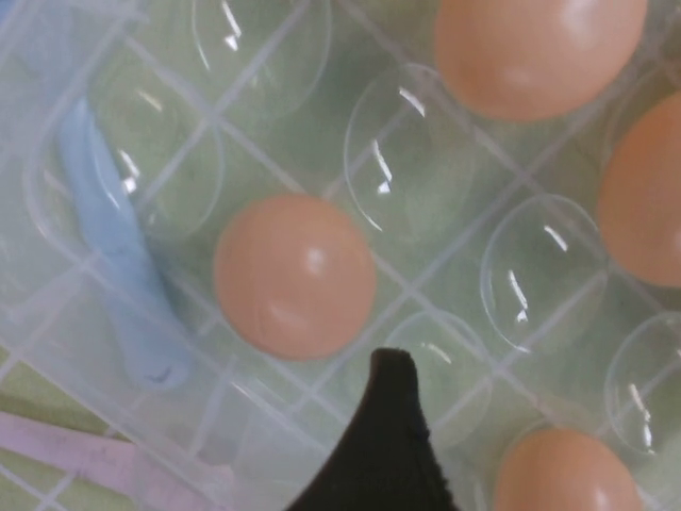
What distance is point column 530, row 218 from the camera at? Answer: 20.0 cm.
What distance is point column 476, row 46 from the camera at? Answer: 14.6 cm.
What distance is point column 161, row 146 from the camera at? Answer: 19.4 cm.
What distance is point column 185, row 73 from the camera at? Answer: 18.8 cm.
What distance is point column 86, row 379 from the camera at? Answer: 23.0 cm.
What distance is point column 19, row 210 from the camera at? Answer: 21.4 cm.
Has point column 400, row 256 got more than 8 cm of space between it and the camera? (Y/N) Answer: Y.
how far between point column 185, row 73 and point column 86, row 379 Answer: 11.4 cm.
